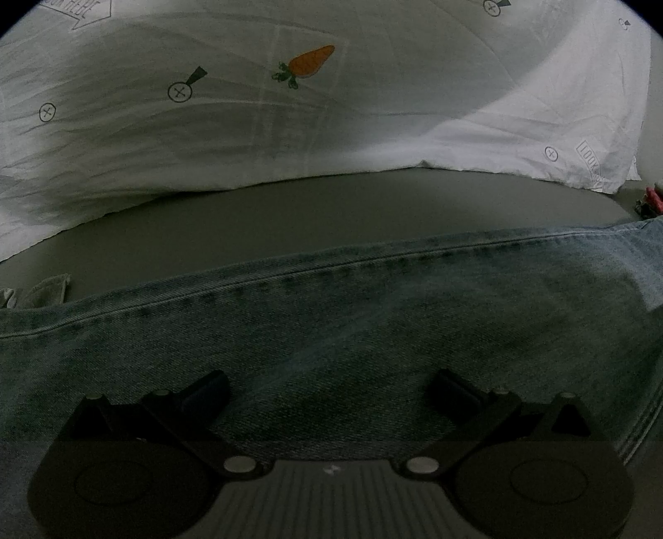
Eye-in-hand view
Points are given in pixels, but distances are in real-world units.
Between the spot at pixel x=151, y=102 and the spot at pixel x=128, y=522, the distance is 0.335 meters.
In this image, the depth of the spot at pixel x=532, y=174 is roughly 0.406 meters.
The spot at pixel x=151, y=102 appears at a camera distance of 0.226 meters.
